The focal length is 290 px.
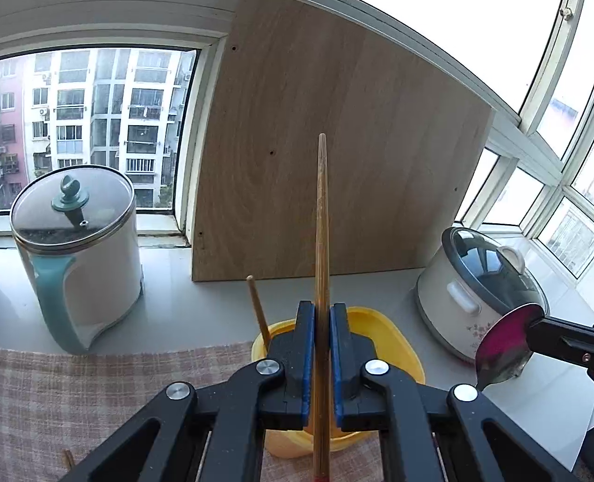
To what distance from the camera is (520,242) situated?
1.146 m

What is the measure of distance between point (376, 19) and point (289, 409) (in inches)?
20.83

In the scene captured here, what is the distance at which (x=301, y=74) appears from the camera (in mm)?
319

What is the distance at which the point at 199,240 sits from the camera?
1.283 ft

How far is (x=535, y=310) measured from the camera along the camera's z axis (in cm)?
11.1

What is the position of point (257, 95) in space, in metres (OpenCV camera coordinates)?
(-0.051, -0.175, 0.316)

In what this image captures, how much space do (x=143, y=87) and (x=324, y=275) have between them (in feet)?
1.328

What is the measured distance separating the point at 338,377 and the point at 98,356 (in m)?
0.340

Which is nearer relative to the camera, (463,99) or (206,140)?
(206,140)

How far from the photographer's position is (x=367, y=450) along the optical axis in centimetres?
27.7

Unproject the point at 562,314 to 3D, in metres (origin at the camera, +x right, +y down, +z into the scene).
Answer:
(1.025, 0.295, 0.737)

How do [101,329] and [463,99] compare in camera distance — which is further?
[463,99]

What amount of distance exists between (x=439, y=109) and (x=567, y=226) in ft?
4.579

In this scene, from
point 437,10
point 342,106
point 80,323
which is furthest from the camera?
point 437,10

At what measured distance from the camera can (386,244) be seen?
21.54 inches

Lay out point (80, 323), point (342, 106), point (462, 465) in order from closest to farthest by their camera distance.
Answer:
point (462, 465) < point (80, 323) < point (342, 106)

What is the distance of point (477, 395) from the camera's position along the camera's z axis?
0.058m

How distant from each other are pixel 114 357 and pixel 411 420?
1.152ft

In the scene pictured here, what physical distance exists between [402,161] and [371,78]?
0.521ft

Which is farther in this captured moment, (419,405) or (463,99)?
(463,99)

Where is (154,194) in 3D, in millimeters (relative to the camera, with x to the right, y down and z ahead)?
(-255, -80, 464)

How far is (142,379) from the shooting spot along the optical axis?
0.898 feet

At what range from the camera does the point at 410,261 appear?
613 mm
